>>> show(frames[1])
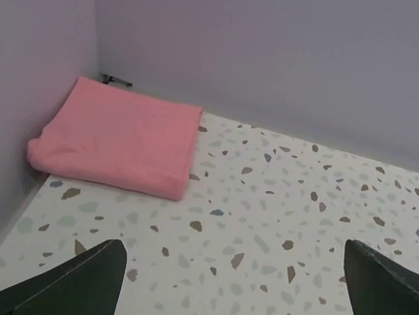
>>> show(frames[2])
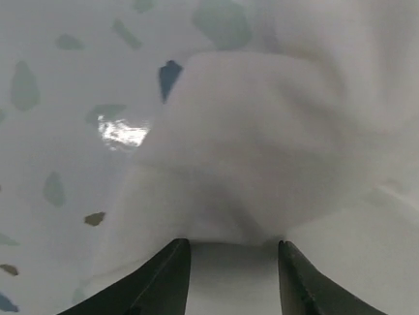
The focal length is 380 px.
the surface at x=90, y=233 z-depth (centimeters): 15
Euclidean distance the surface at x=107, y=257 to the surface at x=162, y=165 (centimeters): 5
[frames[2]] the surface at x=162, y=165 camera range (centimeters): 14
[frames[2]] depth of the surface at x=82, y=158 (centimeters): 15
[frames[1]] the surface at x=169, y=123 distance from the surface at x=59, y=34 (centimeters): 19
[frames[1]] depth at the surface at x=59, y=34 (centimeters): 56
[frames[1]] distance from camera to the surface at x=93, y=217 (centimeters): 50
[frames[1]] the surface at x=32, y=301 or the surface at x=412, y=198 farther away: surface at x=412, y=198
